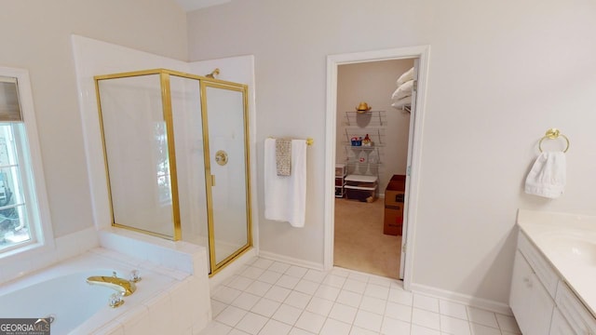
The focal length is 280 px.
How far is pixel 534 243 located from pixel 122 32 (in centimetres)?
338

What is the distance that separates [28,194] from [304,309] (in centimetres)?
213

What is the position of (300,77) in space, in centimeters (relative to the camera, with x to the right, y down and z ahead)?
(2, -81, 251)

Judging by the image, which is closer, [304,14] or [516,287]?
[516,287]

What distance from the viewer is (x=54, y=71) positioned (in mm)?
1947

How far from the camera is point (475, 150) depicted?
2045 mm

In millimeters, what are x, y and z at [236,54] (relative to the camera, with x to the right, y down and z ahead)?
(-609, -1113, 2732)

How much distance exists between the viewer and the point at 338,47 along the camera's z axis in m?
2.34

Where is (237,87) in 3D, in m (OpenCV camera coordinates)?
(-0.58, -0.76, 2.66)

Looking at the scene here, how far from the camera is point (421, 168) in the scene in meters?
2.21

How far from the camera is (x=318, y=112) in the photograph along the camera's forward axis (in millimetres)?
2492

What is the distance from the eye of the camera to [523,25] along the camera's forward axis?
71.9 inches

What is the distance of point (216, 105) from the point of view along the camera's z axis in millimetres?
2527

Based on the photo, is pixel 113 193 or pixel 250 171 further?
pixel 250 171

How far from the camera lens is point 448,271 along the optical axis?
2264mm

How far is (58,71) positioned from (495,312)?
12.1 ft

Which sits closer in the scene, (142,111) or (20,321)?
(20,321)

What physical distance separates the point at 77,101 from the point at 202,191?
1.15m

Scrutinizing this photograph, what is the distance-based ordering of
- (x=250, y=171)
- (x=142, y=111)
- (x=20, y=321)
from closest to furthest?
(x=20, y=321) → (x=142, y=111) → (x=250, y=171)

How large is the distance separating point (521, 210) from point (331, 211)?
144cm

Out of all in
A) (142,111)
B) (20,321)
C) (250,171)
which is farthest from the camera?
(250,171)

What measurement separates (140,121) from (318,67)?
1.57 meters

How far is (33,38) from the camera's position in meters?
1.83
